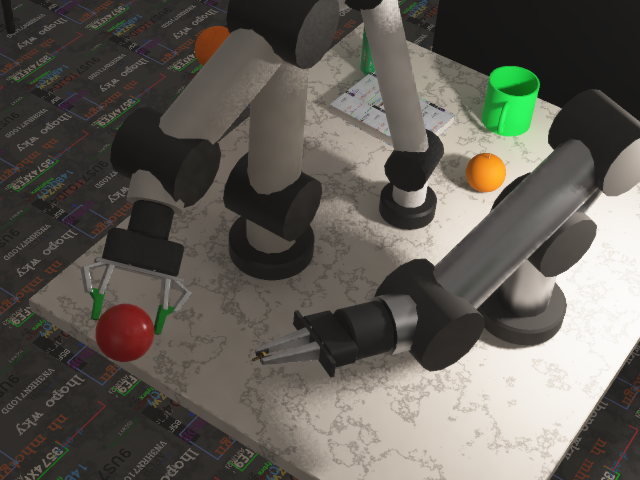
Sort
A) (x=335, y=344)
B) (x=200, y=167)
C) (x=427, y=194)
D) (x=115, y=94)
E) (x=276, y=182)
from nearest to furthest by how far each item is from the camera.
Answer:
(x=335, y=344) → (x=200, y=167) → (x=276, y=182) → (x=427, y=194) → (x=115, y=94)

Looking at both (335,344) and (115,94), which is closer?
(335,344)

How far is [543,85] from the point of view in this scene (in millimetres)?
2557

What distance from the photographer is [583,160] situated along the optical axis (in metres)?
1.53

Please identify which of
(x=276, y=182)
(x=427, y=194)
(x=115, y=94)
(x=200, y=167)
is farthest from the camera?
(x=115, y=94)

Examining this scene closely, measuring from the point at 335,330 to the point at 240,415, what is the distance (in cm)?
23.2

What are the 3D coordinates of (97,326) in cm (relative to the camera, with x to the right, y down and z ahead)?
(-29.3, 11.4, 150.5)

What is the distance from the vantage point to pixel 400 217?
1850mm

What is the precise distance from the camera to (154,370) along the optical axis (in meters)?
1.64

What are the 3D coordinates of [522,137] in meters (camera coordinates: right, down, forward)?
(0.363, -0.184, 2.051)

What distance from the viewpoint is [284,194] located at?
1.68 metres

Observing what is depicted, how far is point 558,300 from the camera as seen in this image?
5.684 feet

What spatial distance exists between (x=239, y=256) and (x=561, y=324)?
0.50 metres

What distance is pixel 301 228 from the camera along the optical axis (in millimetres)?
1740

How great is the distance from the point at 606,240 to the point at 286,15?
0.72 meters

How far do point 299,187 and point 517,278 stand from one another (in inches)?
13.52

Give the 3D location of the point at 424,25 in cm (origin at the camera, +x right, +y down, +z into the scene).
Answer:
(34.3, -70.3, 375.2)

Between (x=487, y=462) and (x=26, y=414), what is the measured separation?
1374mm

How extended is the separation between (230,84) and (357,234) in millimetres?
441

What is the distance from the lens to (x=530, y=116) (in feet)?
6.69

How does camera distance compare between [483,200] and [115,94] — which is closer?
[483,200]

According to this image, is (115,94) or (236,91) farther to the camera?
(115,94)

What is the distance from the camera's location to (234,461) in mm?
2542
